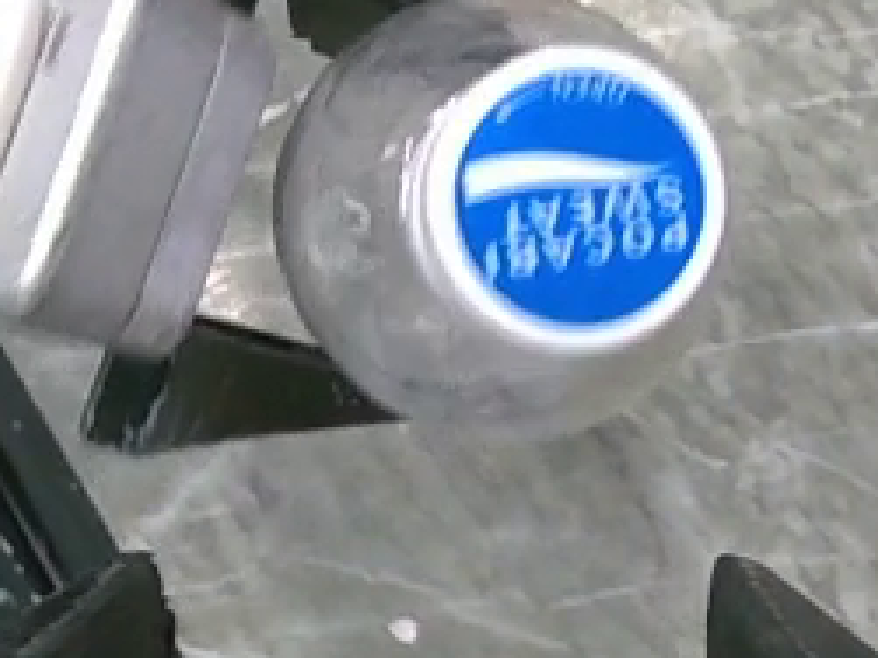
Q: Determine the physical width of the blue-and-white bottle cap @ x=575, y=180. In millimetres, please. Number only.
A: 29
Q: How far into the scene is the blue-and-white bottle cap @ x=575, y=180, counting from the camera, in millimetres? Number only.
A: 131
